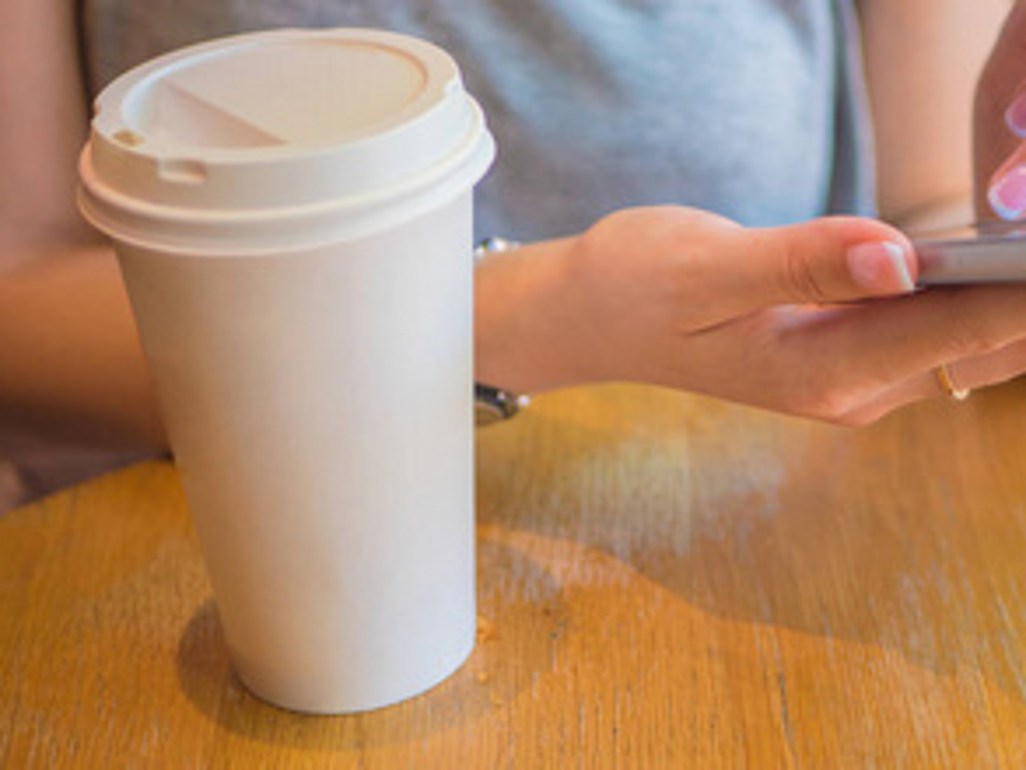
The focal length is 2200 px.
(1) Camera-wise, the spot at (548, 418) or the white paper coffee cup, which is closer?
Solution: The white paper coffee cup.
(2) Camera-wise, the spot at (26, 127) or the white plastic lid, which is closer?
Solution: The white plastic lid.
(3) Camera-wise, the spot at (761, 565) or the spot at (292, 316), which is closer?
Solution: The spot at (292, 316).
(4) How distant is the white plastic lid near (278, 141) from the white paper coffee cup near (306, 341)?
Solution: About 4.7 centimeters.
